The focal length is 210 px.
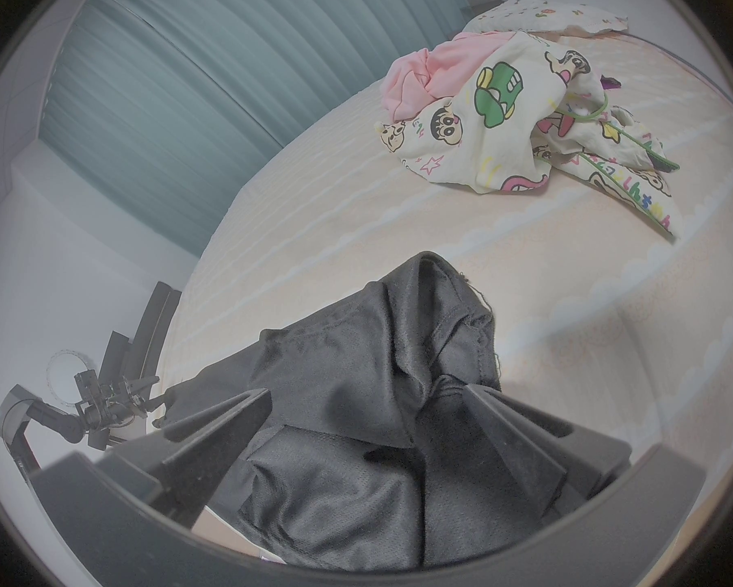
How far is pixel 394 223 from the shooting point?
0.200m

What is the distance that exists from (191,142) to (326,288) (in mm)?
1898

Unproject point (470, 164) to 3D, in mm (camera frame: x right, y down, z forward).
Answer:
(81, -100, 138)

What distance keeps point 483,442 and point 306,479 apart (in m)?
0.115

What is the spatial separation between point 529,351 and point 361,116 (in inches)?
25.50

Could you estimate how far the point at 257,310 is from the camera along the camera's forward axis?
27.1 cm

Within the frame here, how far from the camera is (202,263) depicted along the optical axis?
29.80 inches

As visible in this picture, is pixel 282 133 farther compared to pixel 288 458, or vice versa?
pixel 282 133

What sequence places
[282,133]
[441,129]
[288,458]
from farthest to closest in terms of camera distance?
1. [282,133]
2. [441,129]
3. [288,458]

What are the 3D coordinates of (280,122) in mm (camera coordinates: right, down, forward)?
(-572, -1139, 1098)

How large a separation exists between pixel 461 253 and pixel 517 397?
0.102m

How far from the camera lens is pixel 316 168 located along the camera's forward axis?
0.417m

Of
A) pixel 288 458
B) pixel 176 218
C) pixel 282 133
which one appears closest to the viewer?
pixel 288 458

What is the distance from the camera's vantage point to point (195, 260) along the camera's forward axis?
1.998 meters

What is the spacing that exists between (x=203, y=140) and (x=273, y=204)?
4.779 feet

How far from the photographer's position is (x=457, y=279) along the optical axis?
13.2 centimetres

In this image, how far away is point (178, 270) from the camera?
1796 mm

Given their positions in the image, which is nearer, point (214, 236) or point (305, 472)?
point (305, 472)

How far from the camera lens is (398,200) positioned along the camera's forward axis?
0.696 ft

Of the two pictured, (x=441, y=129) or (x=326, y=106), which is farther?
(x=326, y=106)

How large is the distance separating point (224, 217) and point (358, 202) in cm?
112.2

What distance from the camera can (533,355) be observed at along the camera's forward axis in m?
0.095

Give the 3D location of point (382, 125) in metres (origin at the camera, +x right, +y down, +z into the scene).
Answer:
(0.023, -0.229, 0.240)
